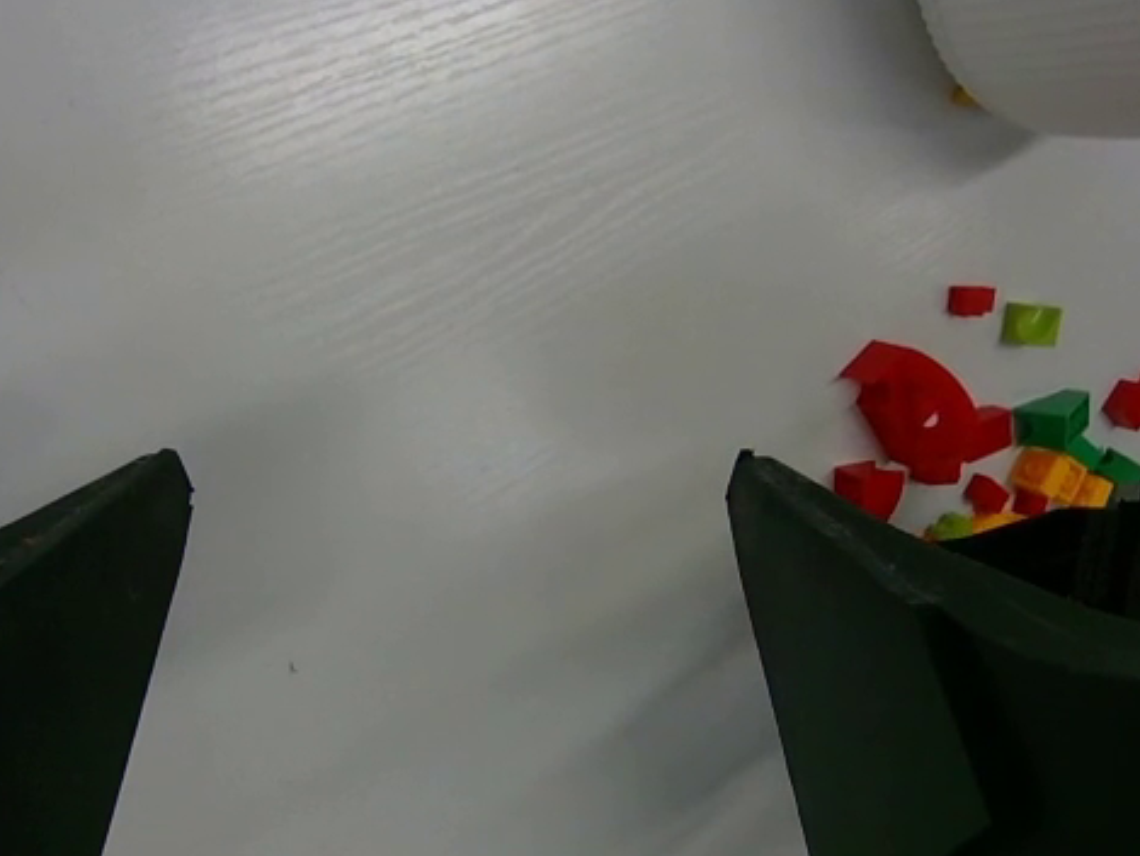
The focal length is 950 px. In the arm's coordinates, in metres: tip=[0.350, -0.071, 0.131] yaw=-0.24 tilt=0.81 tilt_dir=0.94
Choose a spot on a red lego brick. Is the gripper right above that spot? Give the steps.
Red lego brick: pixel (964, 299)
Spot straight below the gripper: (302, 368)
Gap right in the picture ≈ 0.251 m
Gap up in the picture ≈ 0.011 m
Picture right, in the arm's axes = (cos(yaw), sin(yaw)) = (cos(-0.24), sin(-0.24)) = (0.971, -0.238)
Picture up, in the arm's axes = (-sin(yaw), cos(yaw)) = (0.238, 0.971)
Move = gap right × picture right + gap up × picture up = 0.251 × (0.971, -0.238) + 0.011 × (0.238, 0.971) = (0.246, -0.049) m
New position = tip + move = (0.350, -0.071) + (0.246, -0.049) = (0.596, -0.120) m
Length of the move = √(0.246² + (-0.049)²) = 0.251 m
Lined up (within 0.02 m)? 0.251 ≥ 0.02, so no
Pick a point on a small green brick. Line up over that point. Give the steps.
Small green brick: pixel (1051, 420)
Spot straight below the gripper: (302, 368)
Gap right in the picture ≈ 0.298 m
Gap up in the picture ≈ -0.039 m
Picture right, in the arm's axes = (cos(yaw), sin(yaw)) = (cos(-0.24), sin(-0.24)) = (0.971, -0.238)
Picture up, in the arm's axes = (-sin(yaw), cos(yaw)) = (0.238, 0.971)
Move = gap right × picture right + gap up × picture up = 0.298 × (0.971, -0.238) + (-0.039) × (0.238, 0.971) = (0.280, -0.109) m
New position = tip + move = (0.350, -0.071) + (0.280, -0.109) = (0.630, -0.180) m
Length of the move = √(0.280² + (-0.109)²) = 0.300 m
Lined up before the move (within 0.02 m)? 0.300 ≥ 0.02, so no
